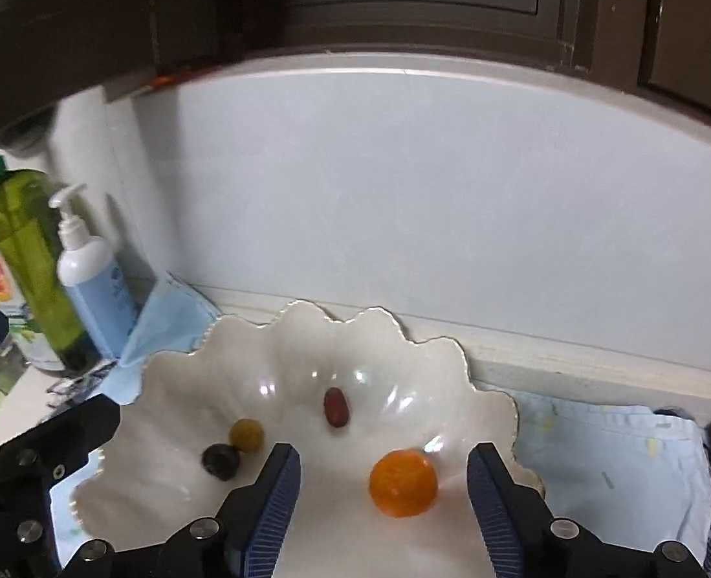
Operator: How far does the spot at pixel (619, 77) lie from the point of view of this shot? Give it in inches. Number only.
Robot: 8.3
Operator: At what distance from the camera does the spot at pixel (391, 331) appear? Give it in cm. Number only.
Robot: 29.6
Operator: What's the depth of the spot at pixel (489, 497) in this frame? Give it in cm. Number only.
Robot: 8.7
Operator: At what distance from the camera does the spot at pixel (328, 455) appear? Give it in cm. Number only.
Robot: 27.0
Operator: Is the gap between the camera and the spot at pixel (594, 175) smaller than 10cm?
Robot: No
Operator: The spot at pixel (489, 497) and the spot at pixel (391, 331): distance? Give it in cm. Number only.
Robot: 21.1
